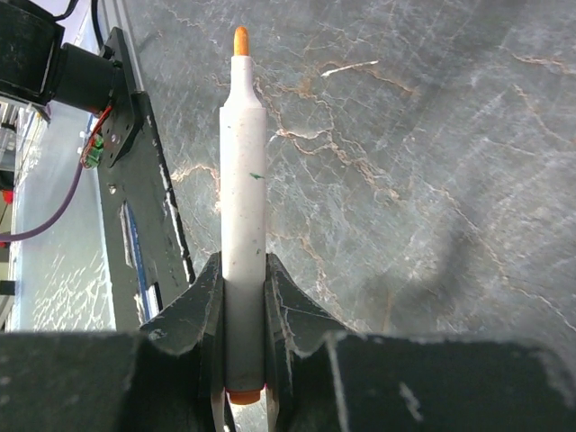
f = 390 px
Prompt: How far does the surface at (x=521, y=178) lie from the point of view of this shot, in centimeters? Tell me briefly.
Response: In this image, the depth of the surface at (x=521, y=178) is roughly 13.5 cm.

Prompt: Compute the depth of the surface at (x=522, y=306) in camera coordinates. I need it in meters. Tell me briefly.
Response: The range from the camera to the surface at (x=522, y=306) is 0.129 m.

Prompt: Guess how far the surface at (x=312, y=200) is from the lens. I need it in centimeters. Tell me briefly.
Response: The surface at (x=312, y=200) is at a depth of 19.8 cm.

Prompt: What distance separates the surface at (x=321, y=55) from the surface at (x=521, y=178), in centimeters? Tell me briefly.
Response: The surface at (x=321, y=55) and the surface at (x=521, y=178) are 12.1 cm apart.

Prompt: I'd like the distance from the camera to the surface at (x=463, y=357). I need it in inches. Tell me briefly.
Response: The surface at (x=463, y=357) sits 1.4 in from the camera.

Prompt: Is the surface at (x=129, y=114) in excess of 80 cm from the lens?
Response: No

